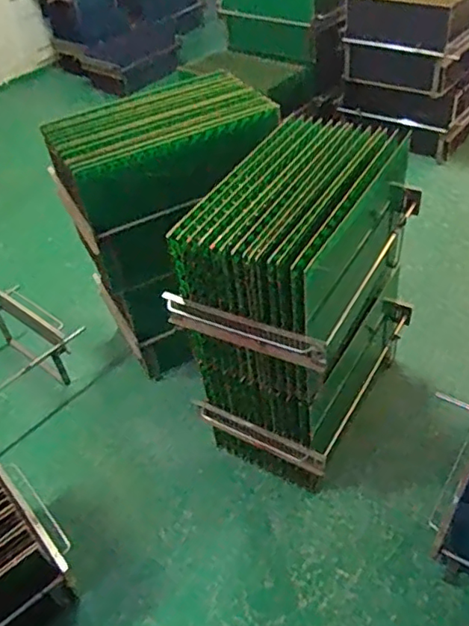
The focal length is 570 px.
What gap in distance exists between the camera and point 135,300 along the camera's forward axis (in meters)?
1.886

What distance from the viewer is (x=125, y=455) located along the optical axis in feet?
5.881

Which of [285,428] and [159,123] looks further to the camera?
[159,123]

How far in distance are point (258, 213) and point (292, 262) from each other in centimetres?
18.6

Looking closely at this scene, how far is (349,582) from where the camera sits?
1.439m

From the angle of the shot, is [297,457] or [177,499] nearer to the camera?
[297,457]

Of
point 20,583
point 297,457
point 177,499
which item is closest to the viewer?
point 20,583

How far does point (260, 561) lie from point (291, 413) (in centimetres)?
43.3

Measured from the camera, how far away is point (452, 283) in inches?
88.88

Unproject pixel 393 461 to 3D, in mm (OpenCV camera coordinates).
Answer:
(478, 444, 1675)

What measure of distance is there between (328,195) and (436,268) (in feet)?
3.975

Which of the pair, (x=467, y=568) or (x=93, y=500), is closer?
(x=467, y=568)

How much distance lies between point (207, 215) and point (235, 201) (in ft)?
0.257

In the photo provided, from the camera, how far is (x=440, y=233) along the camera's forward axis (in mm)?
2430

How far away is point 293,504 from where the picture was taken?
5.267ft

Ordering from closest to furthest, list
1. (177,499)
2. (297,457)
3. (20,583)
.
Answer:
1. (20,583)
2. (297,457)
3. (177,499)

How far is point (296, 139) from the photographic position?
148.1cm

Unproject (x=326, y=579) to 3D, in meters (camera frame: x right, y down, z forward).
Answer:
(0.241, 0.692, 1.452)

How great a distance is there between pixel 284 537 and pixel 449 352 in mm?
869

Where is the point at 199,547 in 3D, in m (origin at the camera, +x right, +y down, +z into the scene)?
(-0.095, 0.649, 1.562)

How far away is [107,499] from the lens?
5.561 ft

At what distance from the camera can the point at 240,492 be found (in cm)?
165.0

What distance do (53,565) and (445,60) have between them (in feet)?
8.065
